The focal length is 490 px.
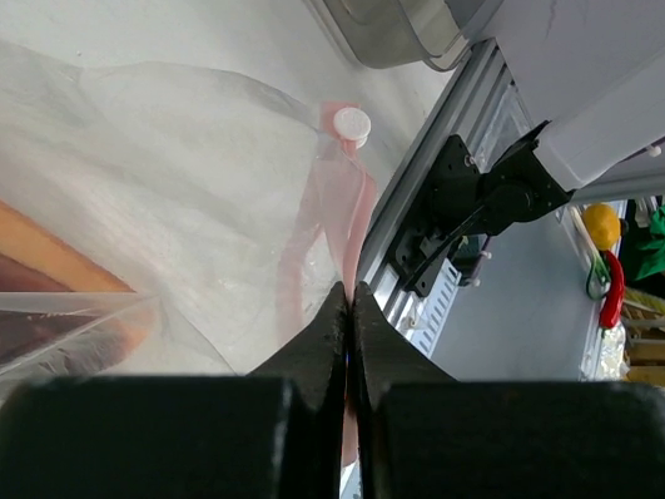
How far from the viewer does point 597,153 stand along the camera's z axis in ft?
1.31

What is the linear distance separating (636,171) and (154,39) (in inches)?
28.33

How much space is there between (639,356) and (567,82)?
12.930ft

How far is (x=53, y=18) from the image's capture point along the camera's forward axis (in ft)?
0.94

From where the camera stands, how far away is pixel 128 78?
317mm

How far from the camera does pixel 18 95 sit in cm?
28.1

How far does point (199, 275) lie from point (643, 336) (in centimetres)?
437.7

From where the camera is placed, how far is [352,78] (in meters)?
0.47

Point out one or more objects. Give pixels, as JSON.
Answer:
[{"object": "white slider", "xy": [352, 122]}]

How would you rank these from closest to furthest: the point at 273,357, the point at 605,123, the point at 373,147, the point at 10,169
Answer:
the point at 273,357 < the point at 10,169 < the point at 605,123 < the point at 373,147

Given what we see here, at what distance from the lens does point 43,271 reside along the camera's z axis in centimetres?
28.4

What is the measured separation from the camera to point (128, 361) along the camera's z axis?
12.24 inches

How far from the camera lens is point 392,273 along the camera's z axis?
48.2cm

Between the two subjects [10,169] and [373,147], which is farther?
[373,147]

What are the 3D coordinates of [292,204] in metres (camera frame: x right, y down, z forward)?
(-0.031, -0.035, 0.389)

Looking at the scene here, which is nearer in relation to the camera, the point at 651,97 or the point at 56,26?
the point at 56,26

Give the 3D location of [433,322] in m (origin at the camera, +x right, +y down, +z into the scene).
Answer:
(0.109, 0.078, 0.524)

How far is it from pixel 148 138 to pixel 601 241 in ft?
2.61
